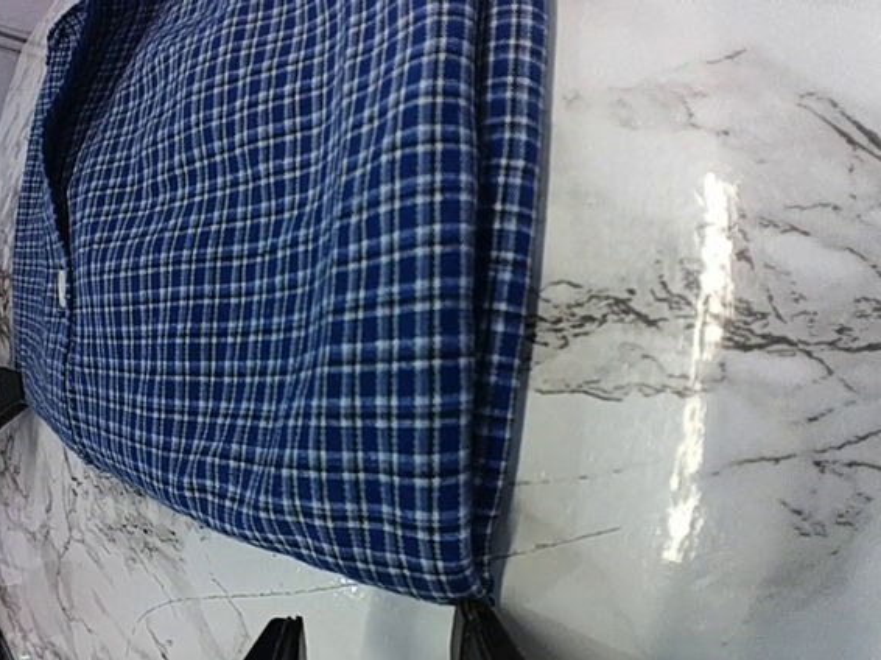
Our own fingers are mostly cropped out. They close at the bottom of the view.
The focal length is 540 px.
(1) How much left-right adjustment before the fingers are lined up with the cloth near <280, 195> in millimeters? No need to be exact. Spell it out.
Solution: Twenty-two millimetres to the left
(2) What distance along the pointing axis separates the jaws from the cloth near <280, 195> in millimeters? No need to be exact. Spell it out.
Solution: Sixty-eight millimetres
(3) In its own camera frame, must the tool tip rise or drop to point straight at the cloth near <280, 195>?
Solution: Up
